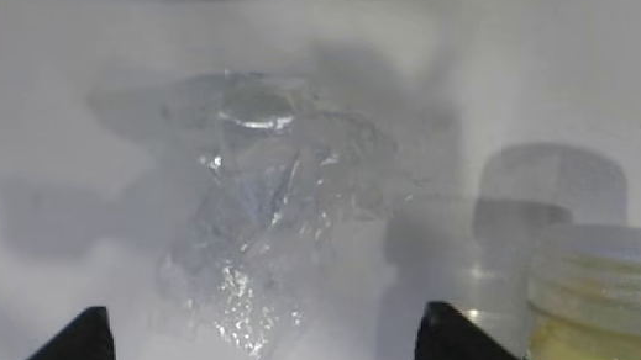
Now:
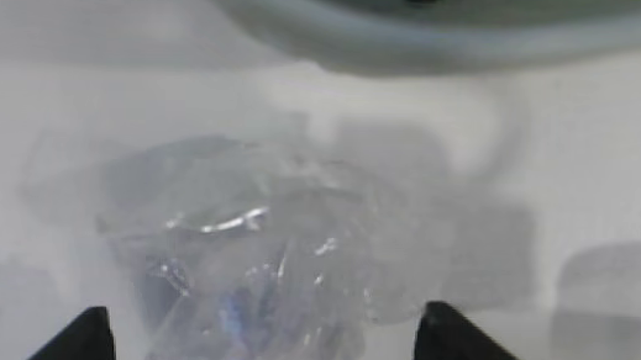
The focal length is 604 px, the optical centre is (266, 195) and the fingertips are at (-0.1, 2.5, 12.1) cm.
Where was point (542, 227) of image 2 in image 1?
[468, 129]
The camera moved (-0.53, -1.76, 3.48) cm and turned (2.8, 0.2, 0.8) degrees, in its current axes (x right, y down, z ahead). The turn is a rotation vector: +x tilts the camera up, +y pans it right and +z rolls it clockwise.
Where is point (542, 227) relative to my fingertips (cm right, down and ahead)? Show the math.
Same point in image 1: (468, 129)
Lens distortion: small
Corrected for the turn = (468, 129) rotated by (-2.8, -0.2, -0.8) degrees = (464, 156)
Parallax in x = 464 - 542 = -78 px
Pixels from centre = 464 - 266 = 198 px
Depth = (focal length · move right - pixels from centre · move ahead) / parallax = (604 · (-0.53) - 198 · 3.48) / (-78) = (-320.12 - 689.04) / (-78) = -1009.16 / (-78) = 12.9 cm
Right of the camera = (x - centre x) · depth / focal length = (542 - 266) · 12.9 / 604 = 5.9 cm
Down from the camera = (y - centre y) · depth / focal length = (227 - 195) · 12.9 / 604 = 0.7 cm
From the fingertips = (right, down, depth) - fingertips = (5.9, 0.7, 12.9) - (-0.1, 2.5, 12.1) = (6.0, -1.8, 0.8) cm
Would closing now pinch that exact spot? no
